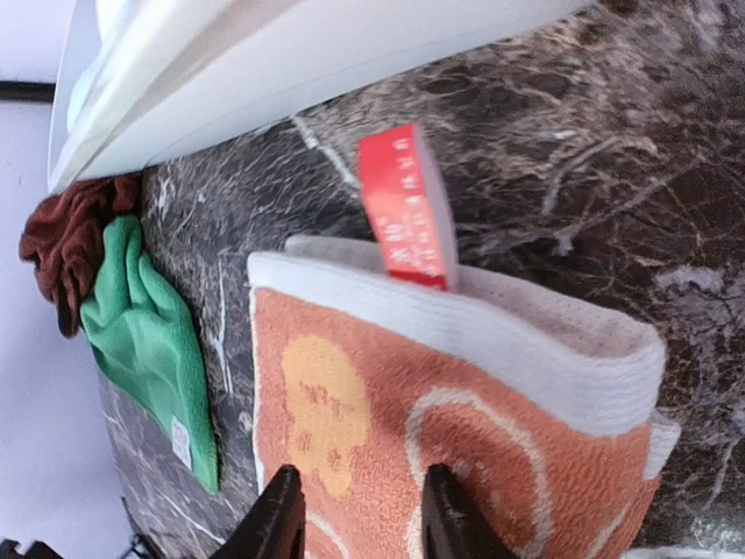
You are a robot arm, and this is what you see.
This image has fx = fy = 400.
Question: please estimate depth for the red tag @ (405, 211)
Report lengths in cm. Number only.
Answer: 8.3

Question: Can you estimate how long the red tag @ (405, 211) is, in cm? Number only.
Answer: 3.5

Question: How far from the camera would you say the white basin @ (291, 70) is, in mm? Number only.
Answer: 81

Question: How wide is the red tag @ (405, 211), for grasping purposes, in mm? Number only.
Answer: 18

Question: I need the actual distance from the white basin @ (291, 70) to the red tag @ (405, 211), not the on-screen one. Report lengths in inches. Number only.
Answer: 1.6

